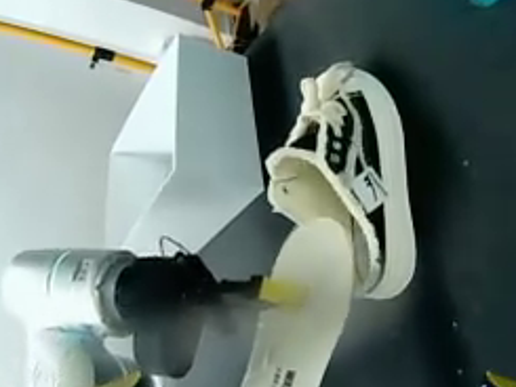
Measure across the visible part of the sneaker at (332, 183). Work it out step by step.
Real size ≈ 13.7 cm
Edges: (267, 191), (406, 176)
Size in pixels = √((406 − 267)² + (191 − 176)²) = 140 px
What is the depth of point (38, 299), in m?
0.432
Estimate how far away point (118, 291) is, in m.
0.415
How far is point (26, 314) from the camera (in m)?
0.445
